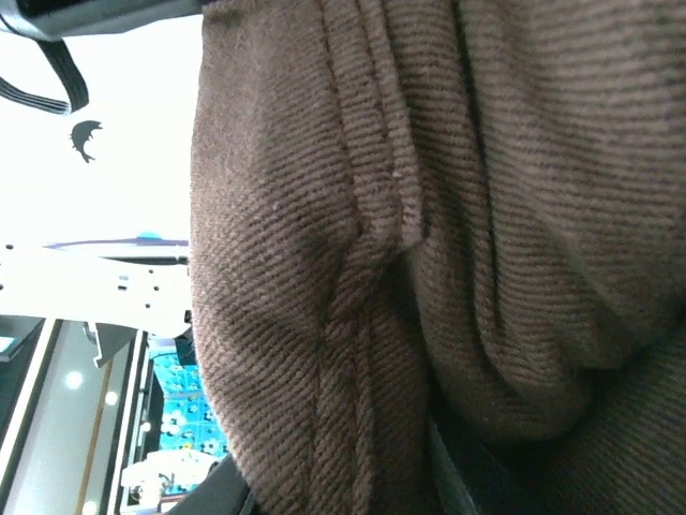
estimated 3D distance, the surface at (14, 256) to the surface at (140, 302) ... 10.2 cm
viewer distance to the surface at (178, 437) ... 374.9 cm
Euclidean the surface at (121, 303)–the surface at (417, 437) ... 37.7 cm
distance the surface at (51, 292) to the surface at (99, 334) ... 52.0 cm
